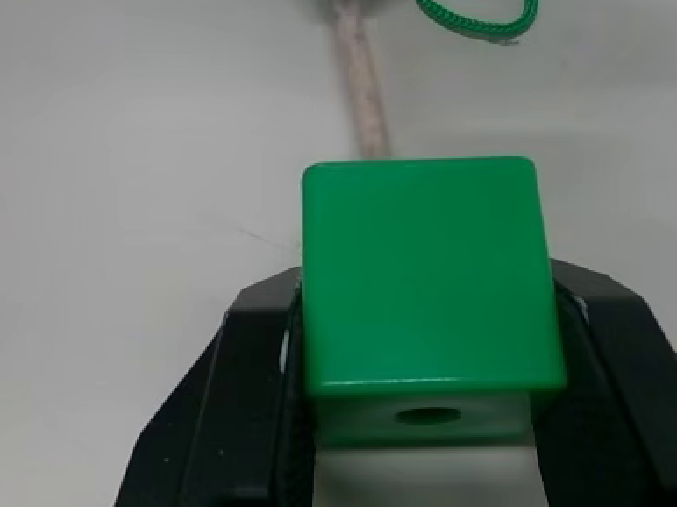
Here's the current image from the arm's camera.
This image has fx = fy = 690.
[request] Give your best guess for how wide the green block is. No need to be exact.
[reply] About 28 millimetres.
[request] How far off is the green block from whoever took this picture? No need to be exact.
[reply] About 77 millimetres.
